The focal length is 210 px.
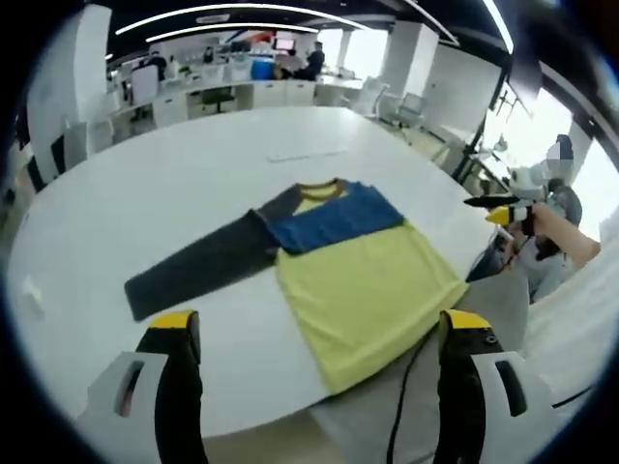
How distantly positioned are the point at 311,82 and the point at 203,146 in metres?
2.191

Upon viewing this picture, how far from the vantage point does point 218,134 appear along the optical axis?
0.692 meters

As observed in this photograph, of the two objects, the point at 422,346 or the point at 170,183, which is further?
the point at 170,183

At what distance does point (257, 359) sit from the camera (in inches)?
9.39

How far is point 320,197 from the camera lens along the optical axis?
498 mm

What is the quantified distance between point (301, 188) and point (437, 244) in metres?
0.379

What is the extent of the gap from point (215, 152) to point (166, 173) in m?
0.181

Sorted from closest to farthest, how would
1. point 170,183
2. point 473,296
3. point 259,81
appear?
point 473,296 < point 170,183 < point 259,81

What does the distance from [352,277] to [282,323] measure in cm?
14.8

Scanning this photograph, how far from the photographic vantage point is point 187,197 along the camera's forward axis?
432 millimetres

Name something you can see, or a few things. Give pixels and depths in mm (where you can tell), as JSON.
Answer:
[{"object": "faint pale strip", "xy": [308, 156], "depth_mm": 648}, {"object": "brown collar", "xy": [319, 186], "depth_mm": 532}, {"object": "round white table", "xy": [126, 203]}, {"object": "shirt", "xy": [358, 281], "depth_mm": 356}]

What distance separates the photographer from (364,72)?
4595mm

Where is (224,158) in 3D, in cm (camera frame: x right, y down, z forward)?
(-29.4, -21.4, 57.4)

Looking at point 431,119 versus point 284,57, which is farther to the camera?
point 431,119

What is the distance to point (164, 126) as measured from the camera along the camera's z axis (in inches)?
63.19

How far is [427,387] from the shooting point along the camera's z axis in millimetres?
224

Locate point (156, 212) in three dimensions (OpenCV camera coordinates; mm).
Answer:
(-391, -34, 381)

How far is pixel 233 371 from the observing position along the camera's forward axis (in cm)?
21.7
